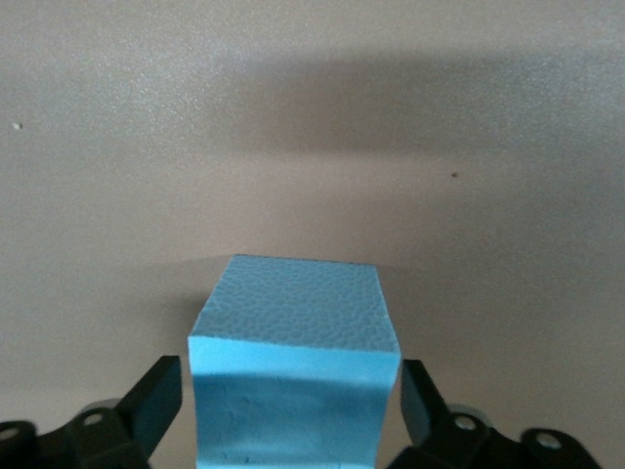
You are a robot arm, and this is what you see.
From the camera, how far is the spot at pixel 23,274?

The depth of the spot at pixel 23,274 is 151 millimeters.

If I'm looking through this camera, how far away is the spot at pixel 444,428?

Looking through the camera, the spot at pixel 444,428 is about 103 millimeters away.

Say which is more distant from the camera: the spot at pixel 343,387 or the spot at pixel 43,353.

Depth comparison of the spot at pixel 343,387 and the spot at pixel 43,353: the farther is the spot at pixel 43,353.

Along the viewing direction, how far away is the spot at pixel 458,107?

The camera is separated from the spot at pixel 458,107 by 129 millimeters.

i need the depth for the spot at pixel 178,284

The z-distance from the camera to the spot at pixel 178,284 is 152 millimeters.

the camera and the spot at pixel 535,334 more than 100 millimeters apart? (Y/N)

Y

